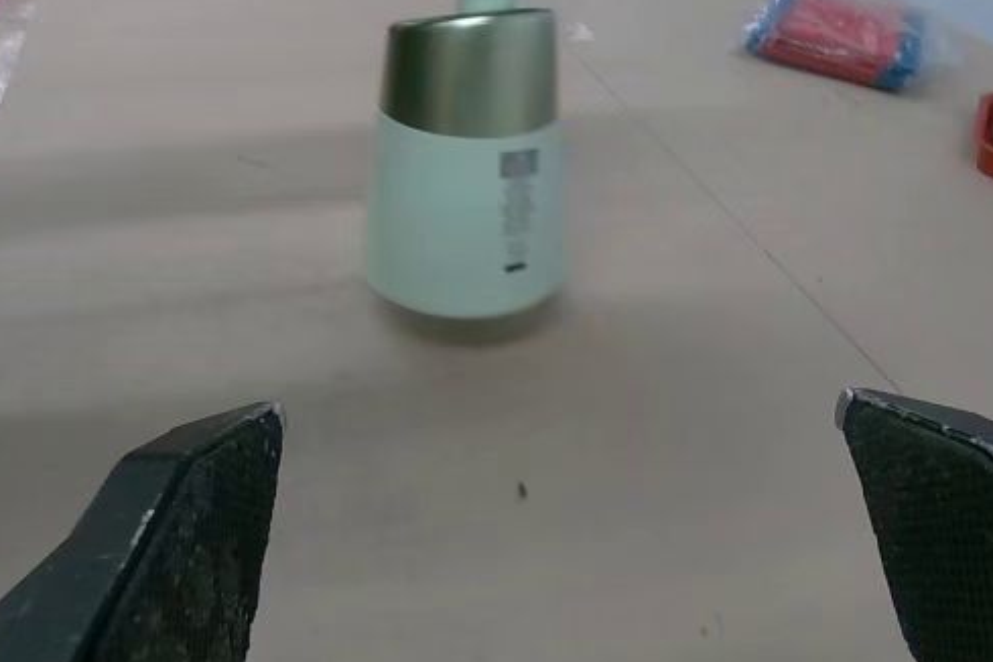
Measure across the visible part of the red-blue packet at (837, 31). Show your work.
True size: about 12.1 cm
Edge pixels: (762, 11), (923, 54)
Size in the image = sqrt((923 - 762)^2 + (54 - 11)^2) = 167 px
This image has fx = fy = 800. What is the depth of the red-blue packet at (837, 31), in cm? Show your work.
Depth = focal length * true size / size in the image = 800 * 12.1 / 167 = 58.0 cm
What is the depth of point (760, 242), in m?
0.394
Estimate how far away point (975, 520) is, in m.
0.074
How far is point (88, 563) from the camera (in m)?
0.062
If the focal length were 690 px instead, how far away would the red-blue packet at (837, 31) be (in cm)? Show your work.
Depth = focal length * true size / size in the image = 690 * 12.1 / 167 = 50.0 cm
